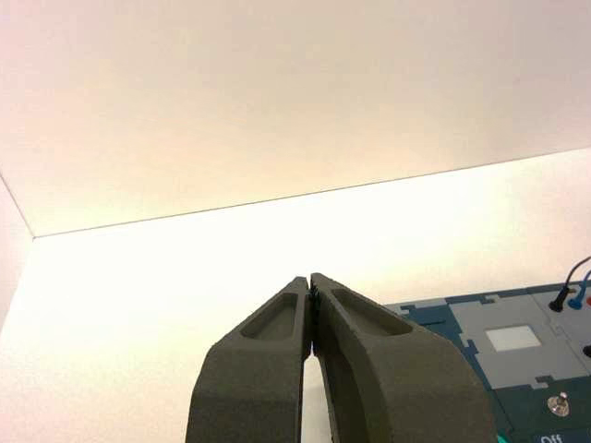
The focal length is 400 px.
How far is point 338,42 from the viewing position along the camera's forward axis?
57.5 centimetres

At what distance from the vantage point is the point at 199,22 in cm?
51.2

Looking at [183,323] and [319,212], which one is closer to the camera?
[183,323]

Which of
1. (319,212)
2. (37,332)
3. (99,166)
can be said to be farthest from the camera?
(319,212)

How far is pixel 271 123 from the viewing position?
629mm

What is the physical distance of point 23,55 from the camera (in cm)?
48.4

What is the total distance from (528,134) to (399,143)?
27.3 cm

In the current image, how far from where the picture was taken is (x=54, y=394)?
1.512 ft

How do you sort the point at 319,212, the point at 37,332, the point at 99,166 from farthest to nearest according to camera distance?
the point at 319,212
the point at 99,166
the point at 37,332

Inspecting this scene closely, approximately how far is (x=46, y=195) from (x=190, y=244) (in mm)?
236

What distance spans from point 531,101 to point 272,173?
1.593ft

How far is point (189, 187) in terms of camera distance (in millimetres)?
667

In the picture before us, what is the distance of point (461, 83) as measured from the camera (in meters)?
0.671

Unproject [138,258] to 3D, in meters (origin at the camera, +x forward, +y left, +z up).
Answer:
(0.622, 0.248, -0.059)

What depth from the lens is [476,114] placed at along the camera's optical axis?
2.360 ft

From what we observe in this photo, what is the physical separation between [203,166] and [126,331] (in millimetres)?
278

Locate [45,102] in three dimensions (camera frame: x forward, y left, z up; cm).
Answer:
(52.6, 33.8, 16.1)

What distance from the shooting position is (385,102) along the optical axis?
658mm

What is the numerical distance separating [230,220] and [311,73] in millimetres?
275

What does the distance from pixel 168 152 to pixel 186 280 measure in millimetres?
200

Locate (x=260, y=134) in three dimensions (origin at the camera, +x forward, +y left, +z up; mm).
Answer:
(637, 56, 140)

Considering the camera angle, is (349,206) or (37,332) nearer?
(37,332)

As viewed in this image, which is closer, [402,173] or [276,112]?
[276,112]
